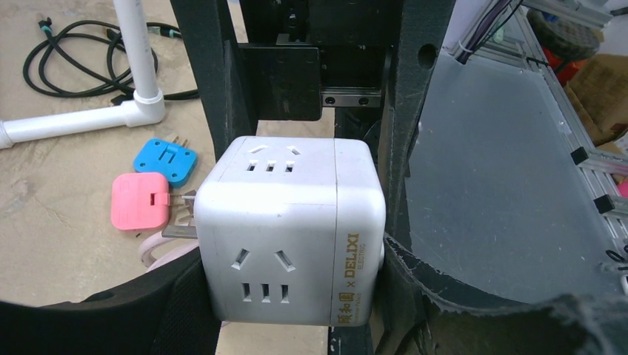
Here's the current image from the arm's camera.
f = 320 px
- How far is the plug seen at (291, 207) from me, looking through this camera? Roughly is fine.
- 4 inches
- Give me the width of the plug seen at (291, 207), please. Roughly is fine.
- 2 inches
